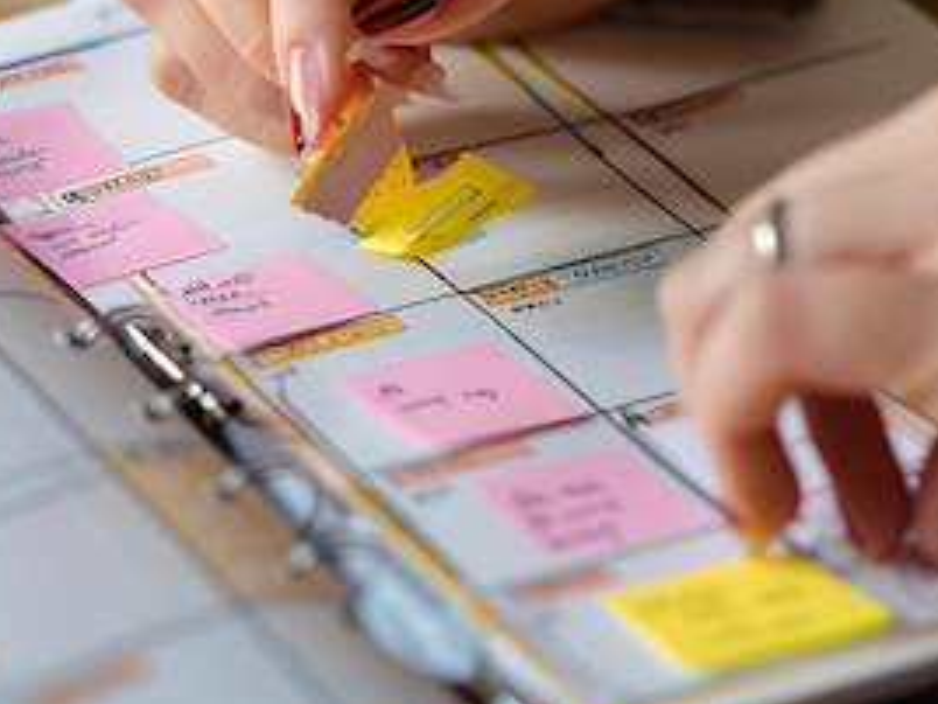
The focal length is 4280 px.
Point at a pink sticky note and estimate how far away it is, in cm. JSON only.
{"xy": [463, 397], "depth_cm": 65.3}
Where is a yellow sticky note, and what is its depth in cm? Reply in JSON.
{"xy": [750, 611], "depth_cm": 61.3}
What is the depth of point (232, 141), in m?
0.724
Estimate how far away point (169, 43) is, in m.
0.720
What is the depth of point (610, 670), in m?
0.601
